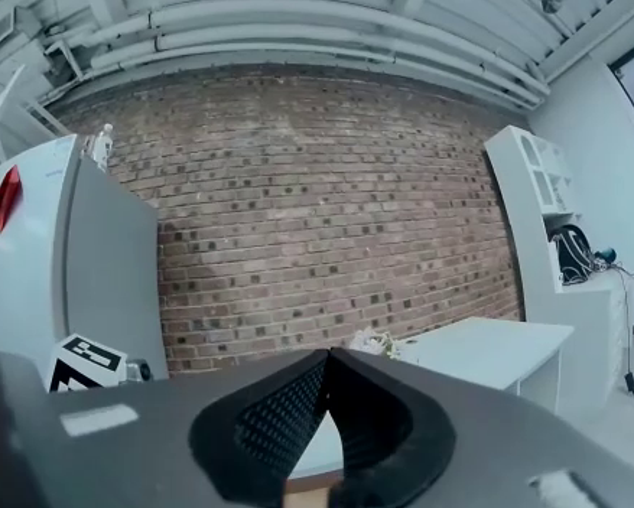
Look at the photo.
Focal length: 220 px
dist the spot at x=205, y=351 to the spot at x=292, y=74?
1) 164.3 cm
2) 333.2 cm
1) 164.3 cm
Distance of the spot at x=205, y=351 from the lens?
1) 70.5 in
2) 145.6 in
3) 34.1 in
3) 34.1 in
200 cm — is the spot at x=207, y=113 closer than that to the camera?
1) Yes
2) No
1) Yes
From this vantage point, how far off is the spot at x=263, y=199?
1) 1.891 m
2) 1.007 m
2) 1.007 m
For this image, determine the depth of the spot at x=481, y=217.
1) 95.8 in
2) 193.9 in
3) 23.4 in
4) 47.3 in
4) 47.3 in
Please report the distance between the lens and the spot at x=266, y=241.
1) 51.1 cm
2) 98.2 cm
2) 98.2 cm
